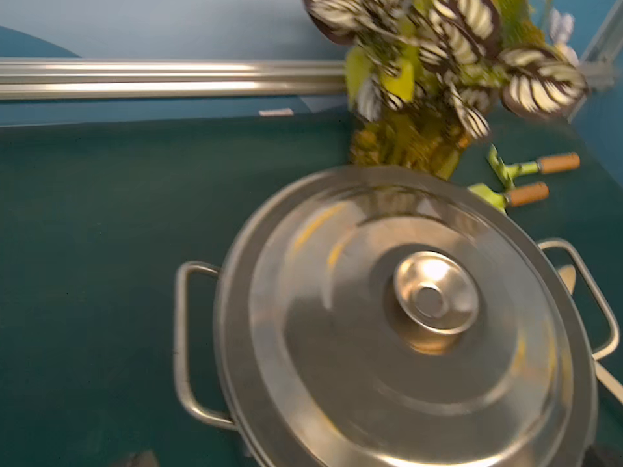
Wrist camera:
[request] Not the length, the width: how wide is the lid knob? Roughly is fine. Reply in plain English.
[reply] 6 centimetres, roughly.
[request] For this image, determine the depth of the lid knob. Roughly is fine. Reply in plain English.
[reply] Approximately 29 centimetres.
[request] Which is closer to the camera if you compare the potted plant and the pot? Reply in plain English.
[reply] The pot is in front.
